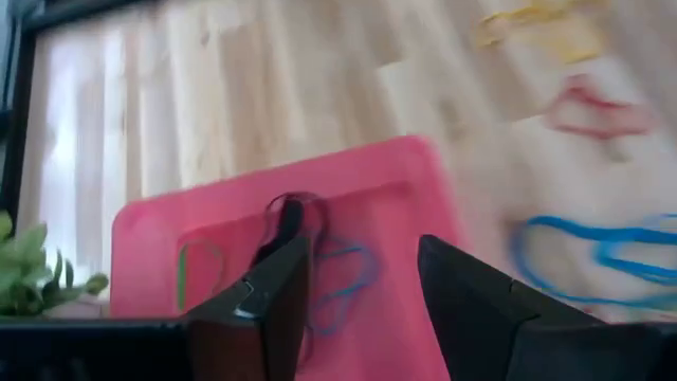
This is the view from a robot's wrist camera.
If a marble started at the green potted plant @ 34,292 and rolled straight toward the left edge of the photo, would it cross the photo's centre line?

No

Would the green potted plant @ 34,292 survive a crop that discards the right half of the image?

Yes

